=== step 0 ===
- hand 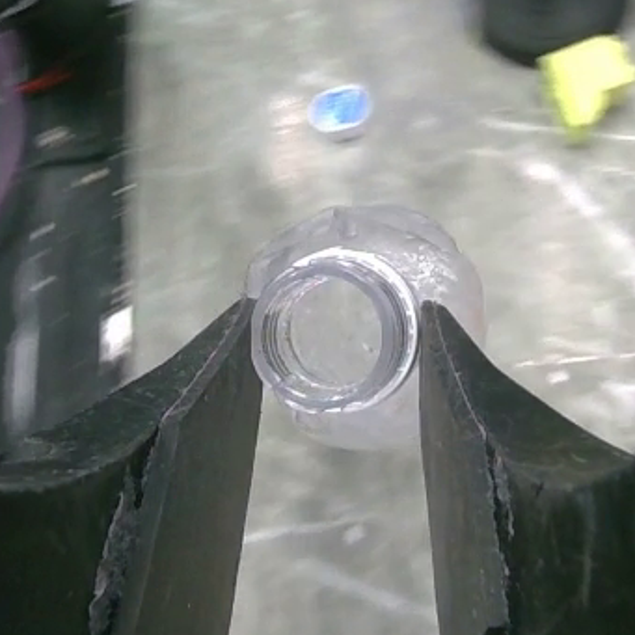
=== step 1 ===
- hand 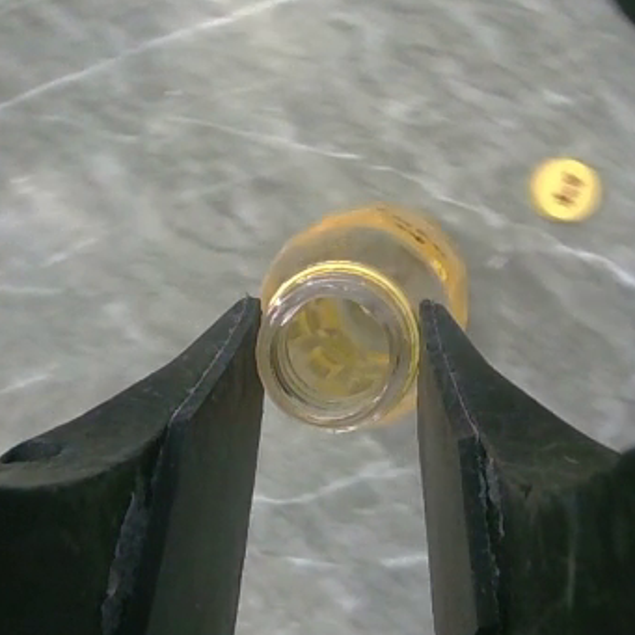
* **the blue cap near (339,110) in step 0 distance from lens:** 18.3 inches
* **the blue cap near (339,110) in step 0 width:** 1.7 inches
